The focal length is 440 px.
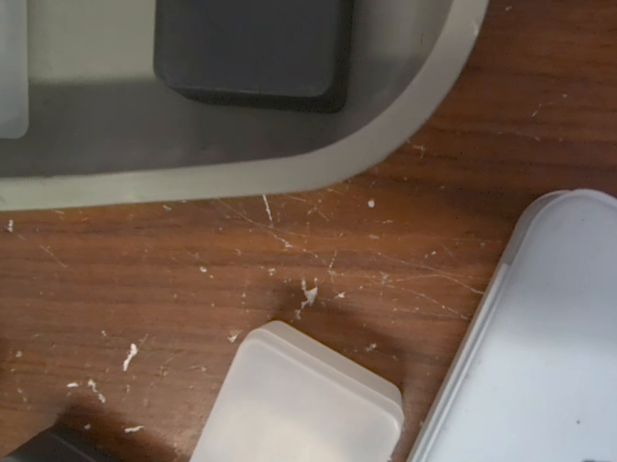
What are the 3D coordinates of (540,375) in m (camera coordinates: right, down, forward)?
(0.079, 0.046, 0.143)

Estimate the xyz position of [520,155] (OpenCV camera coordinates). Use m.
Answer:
(0.084, -0.028, 0.168)

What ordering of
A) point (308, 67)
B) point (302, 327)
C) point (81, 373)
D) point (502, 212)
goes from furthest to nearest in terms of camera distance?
point (81, 373)
point (302, 327)
point (502, 212)
point (308, 67)

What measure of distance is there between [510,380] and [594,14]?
0.132 m

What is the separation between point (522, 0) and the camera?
166mm

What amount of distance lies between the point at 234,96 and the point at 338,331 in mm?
97

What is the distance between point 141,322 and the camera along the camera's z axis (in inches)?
8.16

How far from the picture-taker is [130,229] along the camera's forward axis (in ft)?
0.677

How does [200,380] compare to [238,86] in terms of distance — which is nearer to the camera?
[238,86]

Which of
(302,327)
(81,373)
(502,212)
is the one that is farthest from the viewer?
(81,373)

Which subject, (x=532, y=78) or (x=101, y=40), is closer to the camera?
(x=532, y=78)

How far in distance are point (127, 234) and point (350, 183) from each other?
0.103 metres

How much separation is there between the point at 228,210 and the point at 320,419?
8.9 centimetres

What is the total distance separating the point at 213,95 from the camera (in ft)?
0.538

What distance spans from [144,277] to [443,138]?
14.2cm

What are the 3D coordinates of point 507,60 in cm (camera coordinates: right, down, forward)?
(7.9, -6.2, 16.8)

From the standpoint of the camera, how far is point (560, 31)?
0.535ft

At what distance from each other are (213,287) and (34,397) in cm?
10.4

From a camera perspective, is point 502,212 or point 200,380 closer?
point 502,212

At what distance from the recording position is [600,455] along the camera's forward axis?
13.9 centimetres

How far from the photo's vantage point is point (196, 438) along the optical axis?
0.204 meters

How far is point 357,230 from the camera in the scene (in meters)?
0.184

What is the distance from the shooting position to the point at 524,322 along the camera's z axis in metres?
0.144
